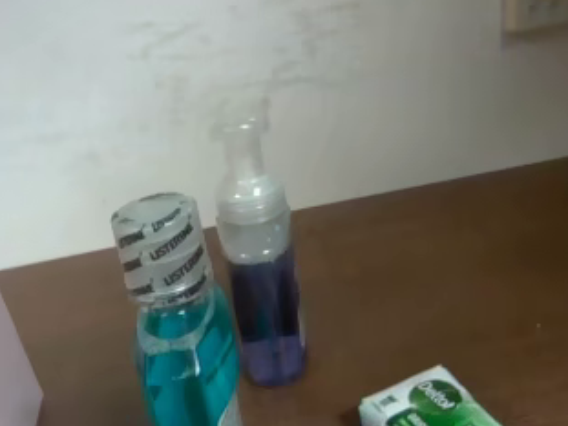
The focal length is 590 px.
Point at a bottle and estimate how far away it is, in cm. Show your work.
Location: (189, 355)
Edges: (147, 400), (235, 384)
Size in the image = sqrt((235 - 147)**2 + (400 - 384)**2) = 89 px
Physical size ~ 3.4 cm
Depth = focal length * physical size / size in the image = 590 * 3.4 / 89 = 22.5 cm
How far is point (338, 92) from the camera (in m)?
0.573
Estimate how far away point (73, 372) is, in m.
0.442
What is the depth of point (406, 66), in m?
0.566
